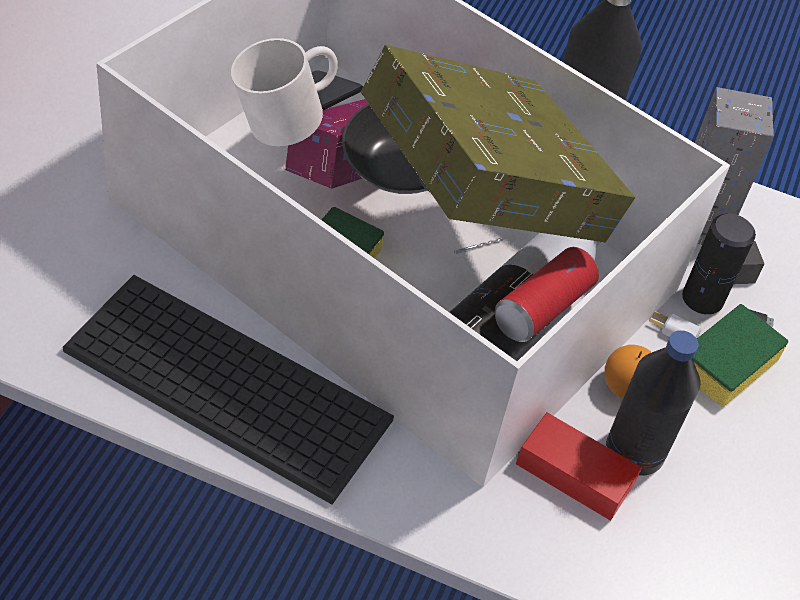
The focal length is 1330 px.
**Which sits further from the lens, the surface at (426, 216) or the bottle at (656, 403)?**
surface at (426, 216)

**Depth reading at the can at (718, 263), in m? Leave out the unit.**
1.57

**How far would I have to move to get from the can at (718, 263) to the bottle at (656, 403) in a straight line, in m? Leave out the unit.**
0.26

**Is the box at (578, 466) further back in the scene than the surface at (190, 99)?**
No

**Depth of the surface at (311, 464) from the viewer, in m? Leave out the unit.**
1.43

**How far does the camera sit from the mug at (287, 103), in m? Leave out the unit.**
1.52

